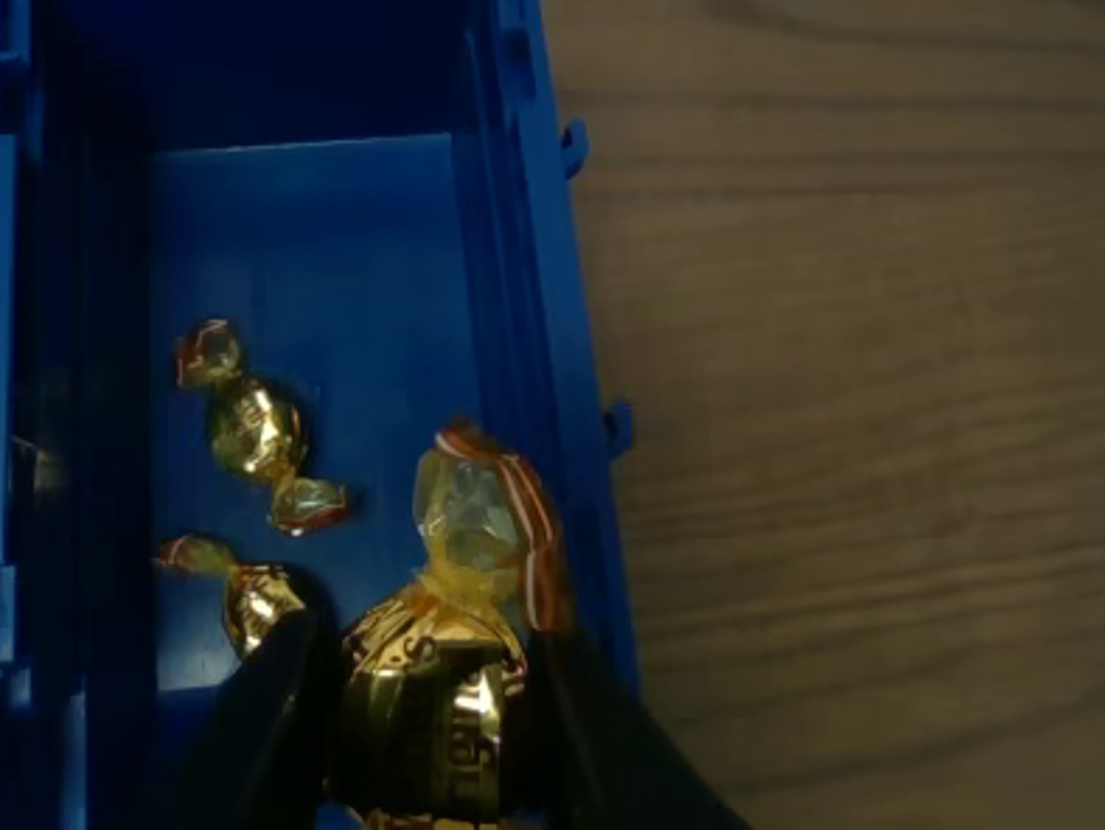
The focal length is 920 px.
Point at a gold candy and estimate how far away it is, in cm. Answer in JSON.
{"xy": [436, 716], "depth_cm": 8.0}
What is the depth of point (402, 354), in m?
0.229
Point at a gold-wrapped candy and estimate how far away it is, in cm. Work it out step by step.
Position in the image: (256, 419)
Edge pixels: (194, 328), (311, 528)
Span in pixels = sqrt((311 - 194)^2 + (528 - 328)^2) = 232 px
True span ≈ 5.6 cm
Distance = focal length * true span / span in pixels = 920 * 5.6 / 232 = 22.2 cm
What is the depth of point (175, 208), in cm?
23.5
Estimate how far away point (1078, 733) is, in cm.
22.0
